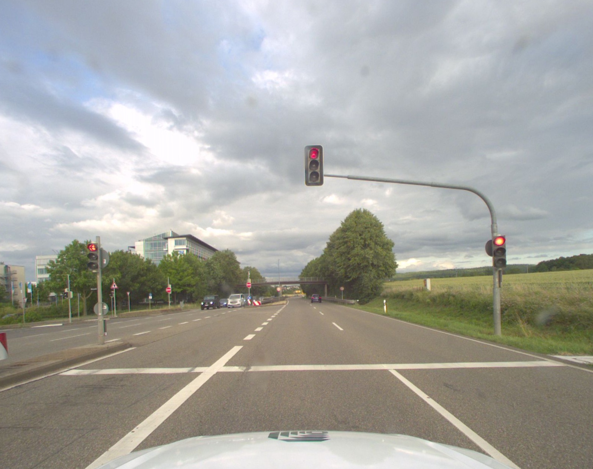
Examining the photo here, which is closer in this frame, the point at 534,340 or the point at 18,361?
the point at 18,361

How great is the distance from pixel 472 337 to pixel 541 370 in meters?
5.21

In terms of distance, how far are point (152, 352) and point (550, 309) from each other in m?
14.9

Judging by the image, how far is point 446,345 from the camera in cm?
995

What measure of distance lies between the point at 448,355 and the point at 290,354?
380 cm

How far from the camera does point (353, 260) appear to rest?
4875 cm

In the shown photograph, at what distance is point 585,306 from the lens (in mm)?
12813

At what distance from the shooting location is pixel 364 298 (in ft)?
162

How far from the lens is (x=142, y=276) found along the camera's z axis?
6053cm

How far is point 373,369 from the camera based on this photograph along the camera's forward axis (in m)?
6.89

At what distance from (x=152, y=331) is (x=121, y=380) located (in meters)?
10.7

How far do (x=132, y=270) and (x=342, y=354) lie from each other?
186ft

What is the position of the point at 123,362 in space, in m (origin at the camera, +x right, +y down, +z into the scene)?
(-4.19, 3.03, 8.44)

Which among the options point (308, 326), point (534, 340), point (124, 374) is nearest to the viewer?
point (124, 374)

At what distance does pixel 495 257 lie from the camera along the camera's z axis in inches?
500

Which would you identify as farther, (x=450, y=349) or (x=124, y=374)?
(x=450, y=349)

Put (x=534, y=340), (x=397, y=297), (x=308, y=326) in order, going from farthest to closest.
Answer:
1. (x=397, y=297)
2. (x=308, y=326)
3. (x=534, y=340)

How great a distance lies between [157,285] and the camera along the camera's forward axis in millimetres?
60722

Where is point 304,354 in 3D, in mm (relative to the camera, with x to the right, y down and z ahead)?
(213, 2939, 8732)

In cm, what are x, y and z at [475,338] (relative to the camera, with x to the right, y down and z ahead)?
(574, 328, 1135)

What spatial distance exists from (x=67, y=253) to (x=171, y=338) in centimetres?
4747

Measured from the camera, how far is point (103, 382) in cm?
630

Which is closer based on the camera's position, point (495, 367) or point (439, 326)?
point (495, 367)
